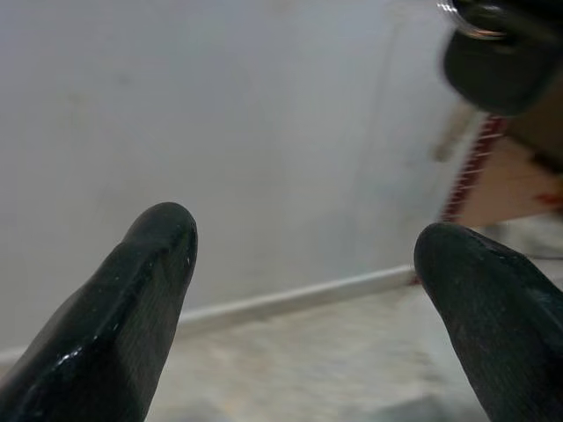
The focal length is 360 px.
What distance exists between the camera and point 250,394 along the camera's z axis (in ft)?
2.888

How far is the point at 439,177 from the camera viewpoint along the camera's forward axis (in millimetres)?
964

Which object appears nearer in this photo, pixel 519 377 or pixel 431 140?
pixel 519 377

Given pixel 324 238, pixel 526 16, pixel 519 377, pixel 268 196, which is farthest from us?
pixel 324 238

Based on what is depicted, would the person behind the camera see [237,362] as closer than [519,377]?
No

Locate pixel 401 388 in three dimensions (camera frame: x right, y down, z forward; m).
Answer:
(0.301, 0.461, 0.924)

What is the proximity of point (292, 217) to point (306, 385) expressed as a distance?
434 mm

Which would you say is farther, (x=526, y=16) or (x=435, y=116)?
(x=435, y=116)

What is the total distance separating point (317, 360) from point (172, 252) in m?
0.973

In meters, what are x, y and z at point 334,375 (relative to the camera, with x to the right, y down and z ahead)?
(0.127, 0.432, 0.934)

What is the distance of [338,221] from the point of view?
3.058 ft

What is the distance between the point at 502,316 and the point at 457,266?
18 millimetres

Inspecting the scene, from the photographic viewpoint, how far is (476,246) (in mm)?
83

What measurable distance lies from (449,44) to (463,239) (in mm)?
69

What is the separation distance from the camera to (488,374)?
0.071m

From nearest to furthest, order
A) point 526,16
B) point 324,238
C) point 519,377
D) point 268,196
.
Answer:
point 519,377, point 526,16, point 268,196, point 324,238

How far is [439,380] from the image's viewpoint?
95.1cm

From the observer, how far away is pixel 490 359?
71 millimetres

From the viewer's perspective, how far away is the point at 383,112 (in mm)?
797

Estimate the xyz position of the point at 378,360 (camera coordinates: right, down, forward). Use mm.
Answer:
(255, 412, 979)

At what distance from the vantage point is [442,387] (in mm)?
937

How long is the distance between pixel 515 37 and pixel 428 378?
40.67 inches

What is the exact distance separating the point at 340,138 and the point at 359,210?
0.725 ft
